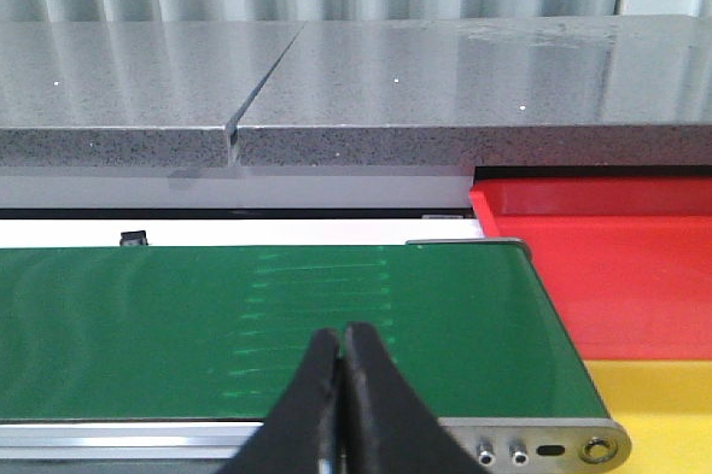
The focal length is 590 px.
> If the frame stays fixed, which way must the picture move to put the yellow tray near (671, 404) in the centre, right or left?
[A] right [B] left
[B]
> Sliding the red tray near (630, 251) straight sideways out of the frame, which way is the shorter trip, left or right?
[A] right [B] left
[A]
